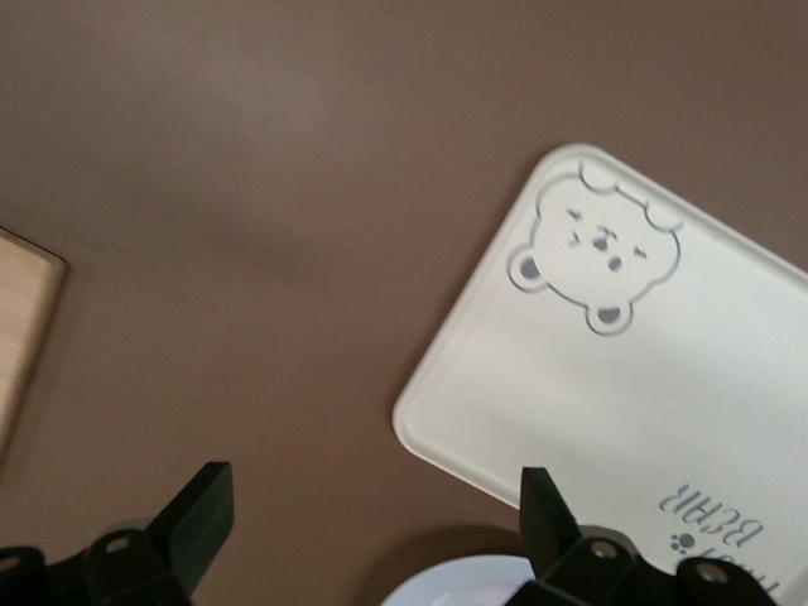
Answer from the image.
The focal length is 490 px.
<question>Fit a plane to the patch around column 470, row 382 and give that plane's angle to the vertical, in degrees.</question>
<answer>89 degrees</answer>
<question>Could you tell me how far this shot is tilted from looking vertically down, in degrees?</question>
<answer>12 degrees</answer>
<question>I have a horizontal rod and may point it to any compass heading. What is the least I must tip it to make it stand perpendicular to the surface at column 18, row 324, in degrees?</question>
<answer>89 degrees</answer>
